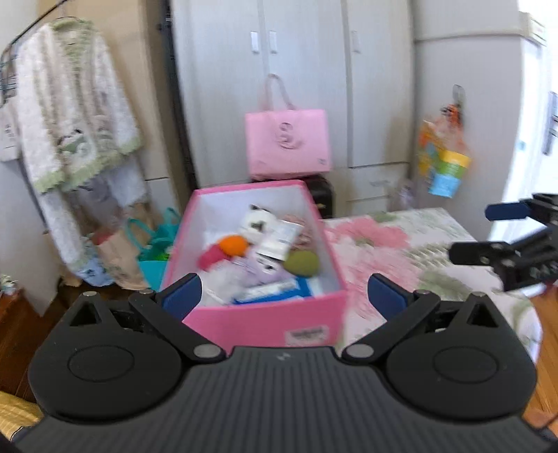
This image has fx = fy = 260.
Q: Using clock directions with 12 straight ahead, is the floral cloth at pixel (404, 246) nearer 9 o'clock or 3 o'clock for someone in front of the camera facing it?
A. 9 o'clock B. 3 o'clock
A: A. 9 o'clock
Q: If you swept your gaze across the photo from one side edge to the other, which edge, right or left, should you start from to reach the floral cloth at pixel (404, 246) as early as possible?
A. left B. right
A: B. right
